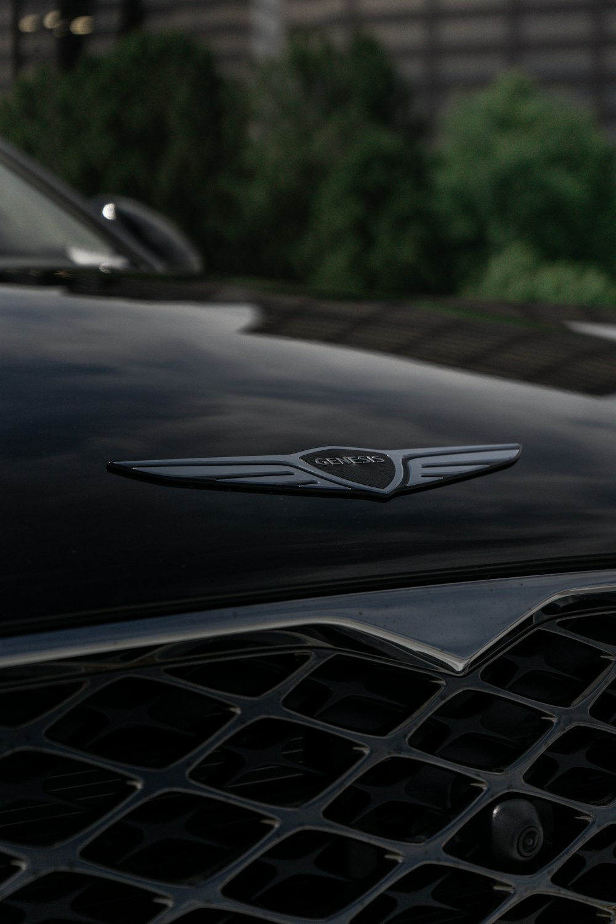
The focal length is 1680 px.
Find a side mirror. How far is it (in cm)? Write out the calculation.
Pixel: (149, 232)
Opposite edges: (94, 196), (202, 268)
Size in the image = √((202 − 94)² + (268 − 196)²) = 130 px
Physical size ≈ 21.0 cm
Distance = focal length × physical size ÷ size in the image = 1680 × 21.0 ÷ 130 = 271.4 cm
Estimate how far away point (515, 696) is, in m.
1.602
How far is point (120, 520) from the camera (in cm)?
158.2
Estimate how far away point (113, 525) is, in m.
1.578
